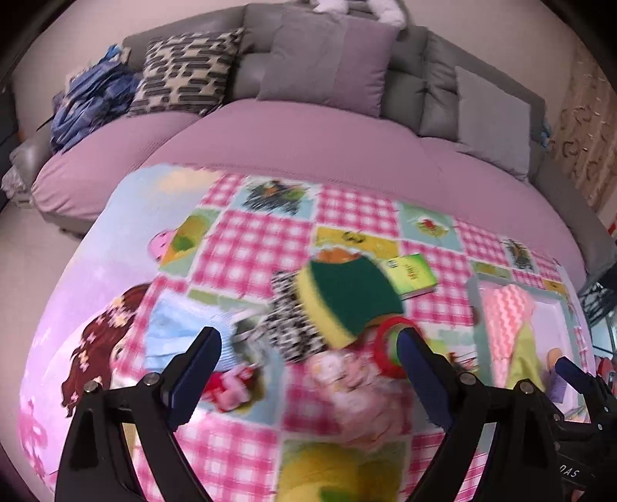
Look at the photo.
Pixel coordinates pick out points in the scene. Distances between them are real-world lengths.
**Straight-line distance, point (135, 106) to point (251, 273)?**
It's about 901 millimeters.

**More than 100 millimeters between the camera and point (157, 250)?**
yep

**Which is further into the scene, point (221, 321) or point (260, 247)?**
It would be point (260, 247).

**If you measured straight from point (157, 250) to point (396, 154) with a ruler, what would you get?**
It comes to 559 millimeters.

**Any idea how far point (402, 173) is from point (260, 247)?**
It comes to 372 millimeters.

**Along the viewing direction, how far away is point (251, 273)?**
254 millimeters or so.

**If I'm looking through this camera, how far away is point (135, 106)?**
562 millimeters or so.

